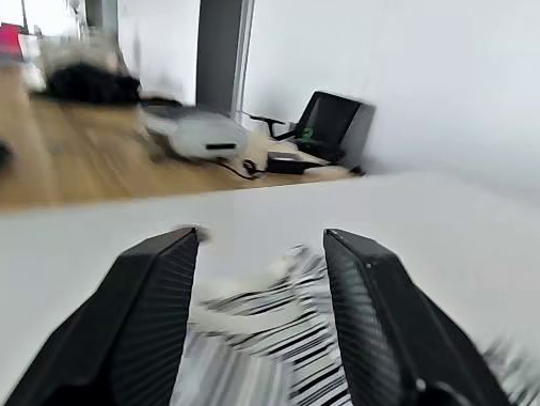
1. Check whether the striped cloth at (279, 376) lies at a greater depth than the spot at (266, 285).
no
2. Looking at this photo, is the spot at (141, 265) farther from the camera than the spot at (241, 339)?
no
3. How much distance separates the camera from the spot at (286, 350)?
about 0.259 m
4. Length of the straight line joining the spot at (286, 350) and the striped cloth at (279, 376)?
about 0.027 m
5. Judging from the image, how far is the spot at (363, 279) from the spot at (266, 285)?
about 0.277 m
